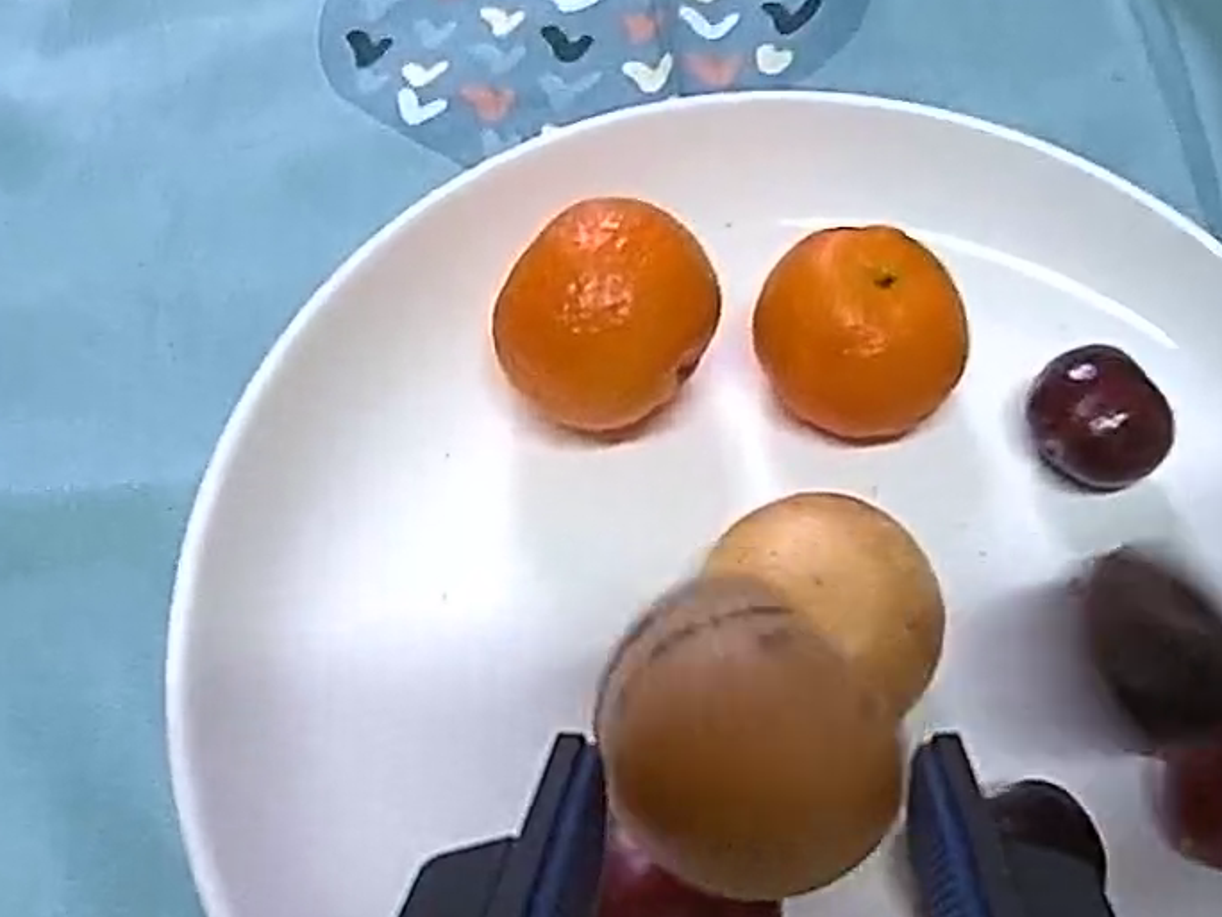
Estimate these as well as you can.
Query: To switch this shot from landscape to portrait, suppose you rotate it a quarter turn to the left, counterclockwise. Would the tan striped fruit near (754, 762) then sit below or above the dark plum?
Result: below
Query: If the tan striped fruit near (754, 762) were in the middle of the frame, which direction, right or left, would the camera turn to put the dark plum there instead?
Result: right
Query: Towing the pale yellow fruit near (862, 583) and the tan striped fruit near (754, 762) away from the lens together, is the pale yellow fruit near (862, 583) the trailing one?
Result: no
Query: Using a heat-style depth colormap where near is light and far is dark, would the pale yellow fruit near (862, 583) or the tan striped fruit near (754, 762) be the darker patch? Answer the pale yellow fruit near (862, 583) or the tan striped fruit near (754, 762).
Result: the pale yellow fruit
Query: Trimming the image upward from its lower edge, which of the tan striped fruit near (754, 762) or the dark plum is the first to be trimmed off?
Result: the tan striped fruit
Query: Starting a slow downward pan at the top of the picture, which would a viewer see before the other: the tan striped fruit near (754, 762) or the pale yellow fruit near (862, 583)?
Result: the pale yellow fruit
